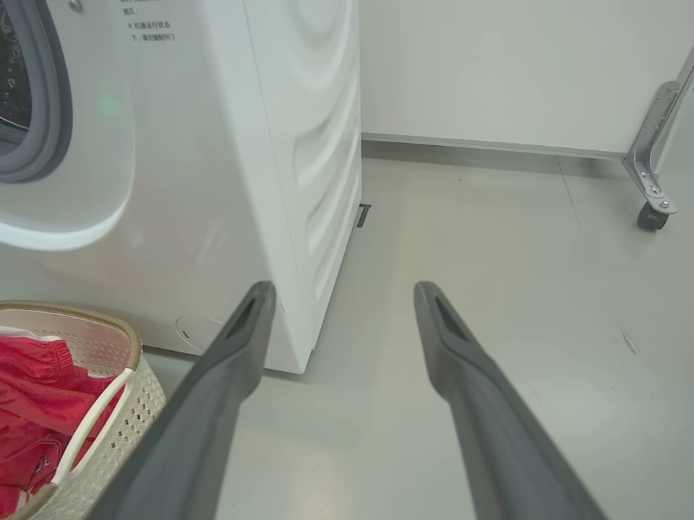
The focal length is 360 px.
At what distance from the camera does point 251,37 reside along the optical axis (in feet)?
0.81

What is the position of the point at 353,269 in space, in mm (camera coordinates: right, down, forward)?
(6, 17, 661)

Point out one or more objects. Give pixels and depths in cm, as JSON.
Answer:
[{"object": "slanted silver metal frame leg", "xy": [656, 145], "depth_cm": 76.1}, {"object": "grey strip", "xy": [468, 144], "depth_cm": 85.3}, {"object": "small dark caster", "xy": [652, 216], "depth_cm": 69.0}, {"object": "plain white wall", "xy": [518, 66], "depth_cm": 72.3}]

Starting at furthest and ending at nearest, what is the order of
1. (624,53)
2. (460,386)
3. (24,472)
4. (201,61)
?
1. (624,53)
2. (24,472)
3. (201,61)
4. (460,386)

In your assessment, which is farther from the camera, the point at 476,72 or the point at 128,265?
the point at 476,72

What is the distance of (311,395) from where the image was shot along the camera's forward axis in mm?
477

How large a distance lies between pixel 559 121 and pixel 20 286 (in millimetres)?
994

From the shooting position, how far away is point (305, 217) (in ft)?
1.35

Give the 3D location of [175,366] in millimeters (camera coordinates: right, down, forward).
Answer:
(-261, 160, 507)

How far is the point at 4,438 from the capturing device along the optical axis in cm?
32.9

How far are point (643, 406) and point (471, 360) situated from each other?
53.7 cm

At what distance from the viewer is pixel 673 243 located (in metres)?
0.68

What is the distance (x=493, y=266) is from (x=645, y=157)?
44.7 cm

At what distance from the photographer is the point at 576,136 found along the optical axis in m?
0.79

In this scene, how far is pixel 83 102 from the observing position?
262 millimetres

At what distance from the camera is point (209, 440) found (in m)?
0.06

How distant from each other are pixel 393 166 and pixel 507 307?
1.621ft

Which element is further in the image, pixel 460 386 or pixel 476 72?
pixel 476 72
